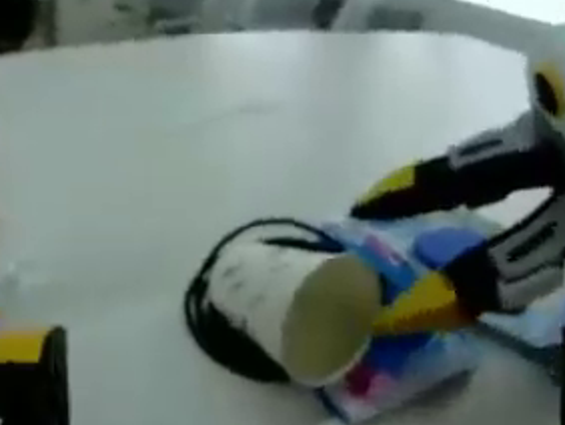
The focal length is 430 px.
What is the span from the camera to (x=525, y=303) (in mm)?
163

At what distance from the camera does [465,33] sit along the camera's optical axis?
232.2 centimetres

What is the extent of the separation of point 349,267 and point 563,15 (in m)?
2.46

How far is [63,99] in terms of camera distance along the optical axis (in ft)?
1.95

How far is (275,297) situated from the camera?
0.19 meters

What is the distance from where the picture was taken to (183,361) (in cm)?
24.2

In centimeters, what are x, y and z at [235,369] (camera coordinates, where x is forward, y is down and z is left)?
(23.7, 9.3, 2.8)

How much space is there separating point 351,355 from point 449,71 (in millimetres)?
1029

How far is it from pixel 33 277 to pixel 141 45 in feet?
2.75

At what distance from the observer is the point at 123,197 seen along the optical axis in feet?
1.26

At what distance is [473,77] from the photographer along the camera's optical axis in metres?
1.02

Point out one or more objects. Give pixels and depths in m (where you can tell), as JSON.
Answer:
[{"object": "black cable", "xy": [235, 347]}, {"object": "paper cup", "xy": [291, 301], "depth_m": 0.184}, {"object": "blue-and-white plastic packet", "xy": [409, 365], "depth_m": 0.228}]

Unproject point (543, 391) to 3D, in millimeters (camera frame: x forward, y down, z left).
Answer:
(225, 126, -167)

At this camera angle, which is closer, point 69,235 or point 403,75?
point 69,235

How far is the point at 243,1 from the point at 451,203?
2797mm

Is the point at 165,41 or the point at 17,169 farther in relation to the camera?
the point at 165,41

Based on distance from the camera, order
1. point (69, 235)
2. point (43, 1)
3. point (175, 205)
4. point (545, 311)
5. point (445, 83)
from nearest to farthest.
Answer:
point (545, 311), point (69, 235), point (175, 205), point (445, 83), point (43, 1)

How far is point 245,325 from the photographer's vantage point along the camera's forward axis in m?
0.21
